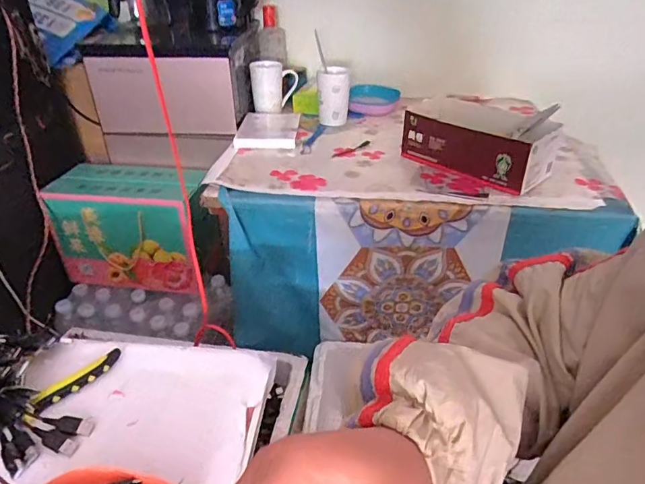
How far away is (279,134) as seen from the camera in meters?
0.986

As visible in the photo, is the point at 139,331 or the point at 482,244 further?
the point at 139,331

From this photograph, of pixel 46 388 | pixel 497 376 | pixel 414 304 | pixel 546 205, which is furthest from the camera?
pixel 414 304

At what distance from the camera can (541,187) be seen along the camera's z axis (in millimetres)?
800

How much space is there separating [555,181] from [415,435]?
71.0 cm

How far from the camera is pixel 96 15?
1.094 m

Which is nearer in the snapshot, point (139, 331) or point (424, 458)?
point (424, 458)

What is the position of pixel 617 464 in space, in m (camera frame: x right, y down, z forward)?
(0.140, 0.106, 0.224)

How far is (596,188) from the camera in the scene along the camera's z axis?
2.692 ft

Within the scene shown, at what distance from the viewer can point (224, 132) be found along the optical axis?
1.023m

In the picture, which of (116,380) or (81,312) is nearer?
(116,380)

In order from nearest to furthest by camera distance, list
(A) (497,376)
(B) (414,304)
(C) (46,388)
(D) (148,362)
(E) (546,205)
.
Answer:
1. (A) (497,376)
2. (C) (46,388)
3. (D) (148,362)
4. (E) (546,205)
5. (B) (414,304)

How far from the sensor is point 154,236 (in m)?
0.991

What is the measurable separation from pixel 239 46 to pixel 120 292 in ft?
2.036

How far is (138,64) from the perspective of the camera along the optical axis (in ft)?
2.906

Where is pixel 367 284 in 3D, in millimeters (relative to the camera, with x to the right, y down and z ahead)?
(83, 77, 864)

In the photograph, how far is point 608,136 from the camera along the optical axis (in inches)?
56.89

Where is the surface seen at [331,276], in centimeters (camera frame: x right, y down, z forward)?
(1.7, 6.5, 87.9)

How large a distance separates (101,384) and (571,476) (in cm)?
43.8

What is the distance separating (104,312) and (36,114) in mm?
430

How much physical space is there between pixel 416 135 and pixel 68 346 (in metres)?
0.658

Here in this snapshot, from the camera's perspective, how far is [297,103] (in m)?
1.141

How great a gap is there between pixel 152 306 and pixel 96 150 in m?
0.381
